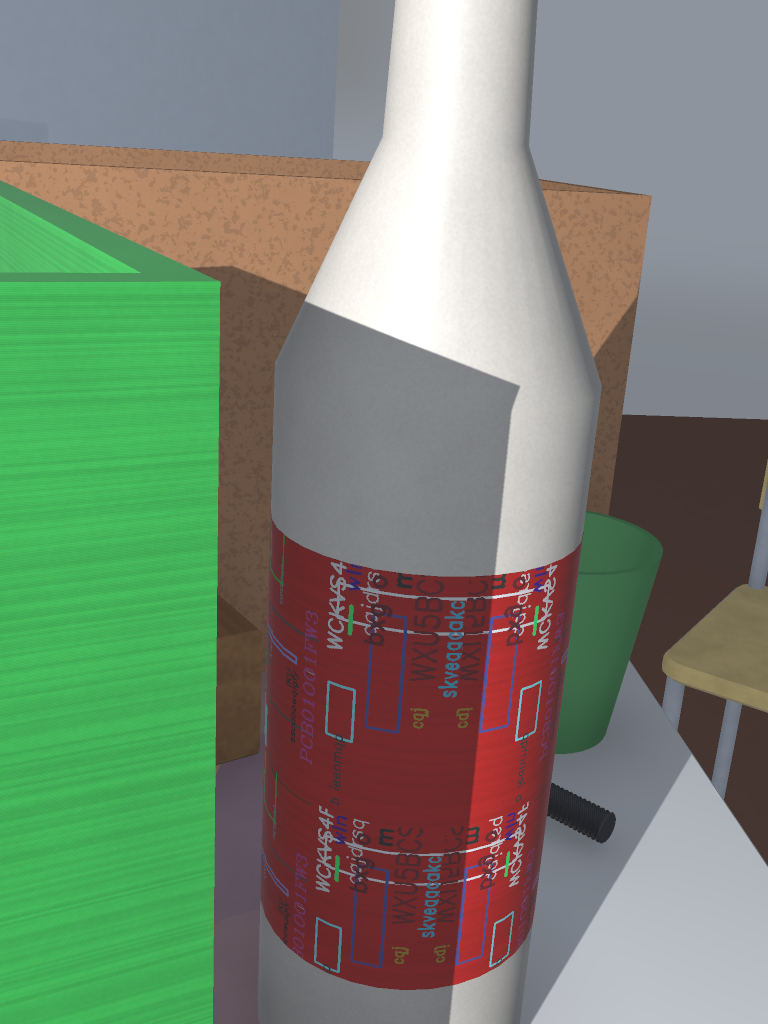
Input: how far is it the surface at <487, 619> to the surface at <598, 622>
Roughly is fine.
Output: 20 centimetres.
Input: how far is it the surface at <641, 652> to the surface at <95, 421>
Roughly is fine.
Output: 268 centimetres.
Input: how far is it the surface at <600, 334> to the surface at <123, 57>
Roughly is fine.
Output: 445 centimetres.
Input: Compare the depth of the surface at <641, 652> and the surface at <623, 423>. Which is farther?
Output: The surface at <623, 423>.
